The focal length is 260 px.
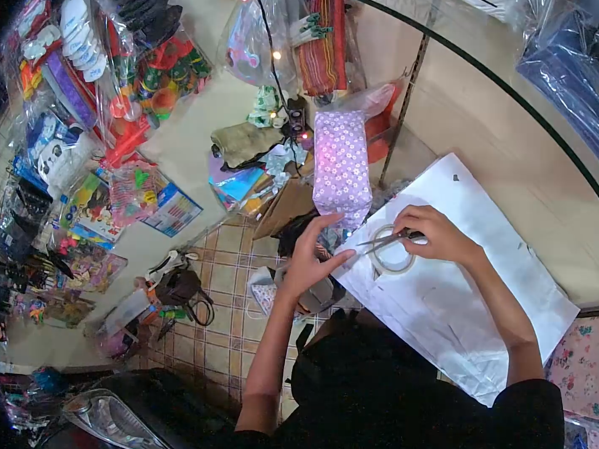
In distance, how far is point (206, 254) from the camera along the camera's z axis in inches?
61.45

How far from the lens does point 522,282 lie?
38.7 cm

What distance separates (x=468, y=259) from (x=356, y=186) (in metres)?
0.23

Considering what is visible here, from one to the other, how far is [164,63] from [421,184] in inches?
27.89

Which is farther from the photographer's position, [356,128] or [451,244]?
[356,128]

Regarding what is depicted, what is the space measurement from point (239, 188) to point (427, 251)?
783 millimetres

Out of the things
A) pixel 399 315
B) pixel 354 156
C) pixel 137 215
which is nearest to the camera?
pixel 399 315

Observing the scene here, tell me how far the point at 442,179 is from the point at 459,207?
67mm

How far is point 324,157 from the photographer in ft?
1.53

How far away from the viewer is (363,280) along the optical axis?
439 millimetres

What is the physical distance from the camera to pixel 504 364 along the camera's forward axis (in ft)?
1.10

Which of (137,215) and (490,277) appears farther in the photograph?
(137,215)

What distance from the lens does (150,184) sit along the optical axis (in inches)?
36.13

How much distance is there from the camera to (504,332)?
308 mm

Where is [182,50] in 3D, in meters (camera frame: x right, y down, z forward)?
(-0.348, -0.455, 0.532)

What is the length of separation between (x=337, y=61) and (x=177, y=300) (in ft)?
5.14

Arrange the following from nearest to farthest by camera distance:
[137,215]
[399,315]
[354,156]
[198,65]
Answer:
[399,315], [354,156], [198,65], [137,215]

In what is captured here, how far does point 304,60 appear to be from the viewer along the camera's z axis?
0.50 m

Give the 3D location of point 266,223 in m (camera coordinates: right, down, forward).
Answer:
(-0.143, -0.005, 1.117)

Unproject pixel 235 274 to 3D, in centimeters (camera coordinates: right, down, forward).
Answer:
(-39.1, 29.6, 151.4)

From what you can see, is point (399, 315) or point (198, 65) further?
point (198, 65)

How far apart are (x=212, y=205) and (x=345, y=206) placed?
4.309 ft

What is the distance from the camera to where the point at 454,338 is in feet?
1.23
